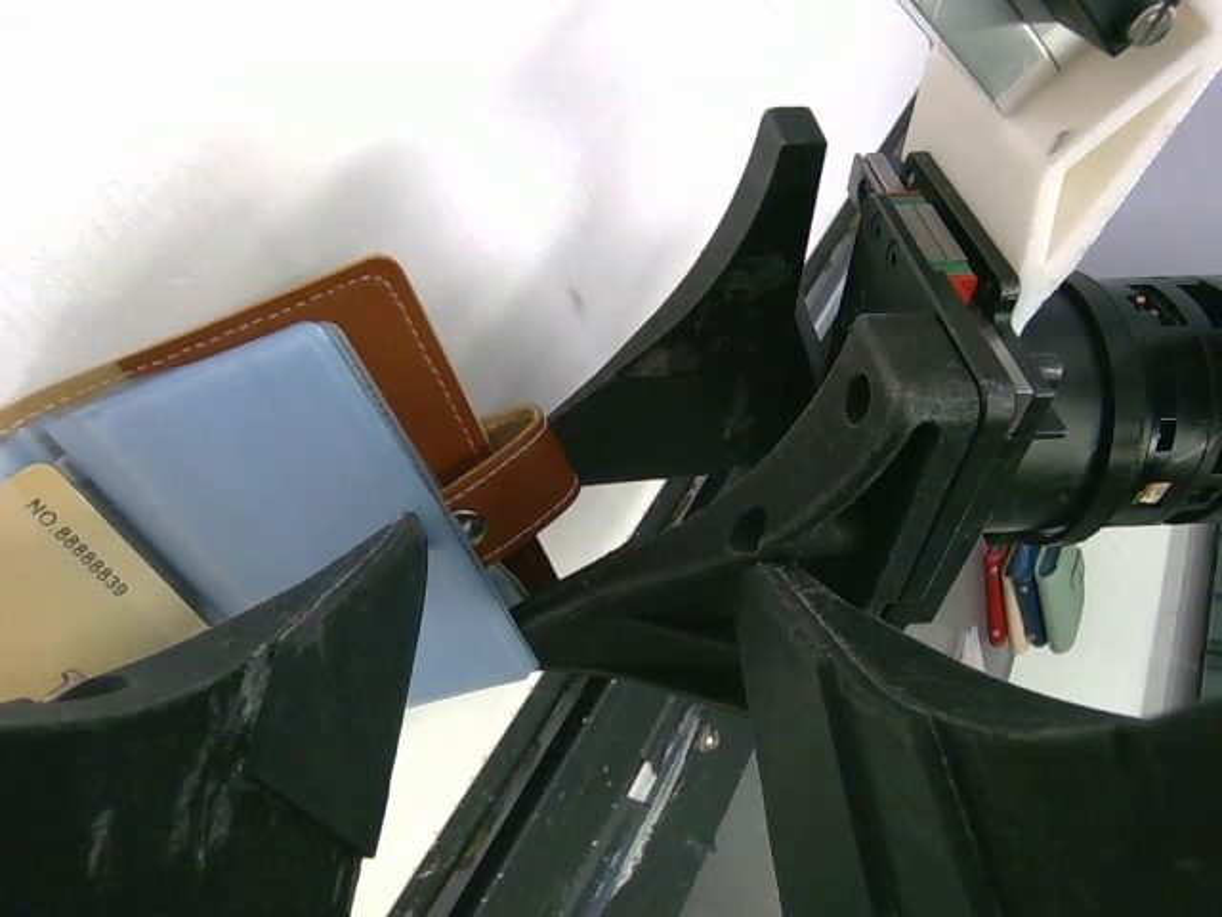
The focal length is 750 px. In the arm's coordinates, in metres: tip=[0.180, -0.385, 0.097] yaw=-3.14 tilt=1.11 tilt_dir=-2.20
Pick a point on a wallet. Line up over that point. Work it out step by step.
Wallet: at (503, 469)
Going straight down, the gripper lands at: (507, 549)
Offset right in the picture ~ -0.003 m
Offset up in the picture ~ 0.018 m
Picture right, in the arm's axes = (cos(yaw), sin(yaw)) = (cos(-3.14), sin(-3.14)) = (-1.000, -0.002)
Picture up, in the arm's axes = (-sin(yaw), cos(yaw)) = (0.002, -1.000)
Move = offset right * picture right + offset up * picture up = -0.003 * (-1.000, -0.002) + 0.018 * (0.002, -1.000) = (0.003, -0.018) m
Target = tip + move = (0.180, -0.385) + (0.003, -0.018) = (0.183, -0.403) m
Length of the move = sqrt(0.003**2 + (-0.018)**2) = 0.018 m
Lined up before the move (within 0.02 m)? 0.018 < 0.02, so yes
